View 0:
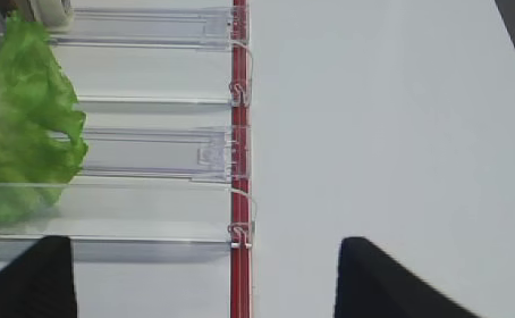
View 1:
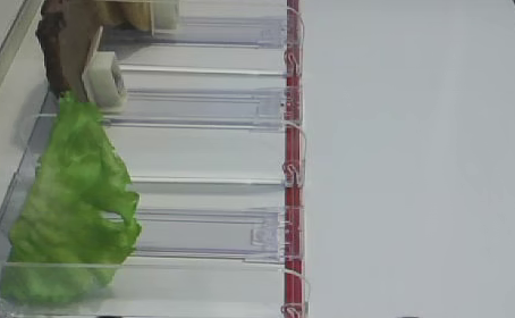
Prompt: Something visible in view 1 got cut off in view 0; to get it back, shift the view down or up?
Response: up

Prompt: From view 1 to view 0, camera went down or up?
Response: down

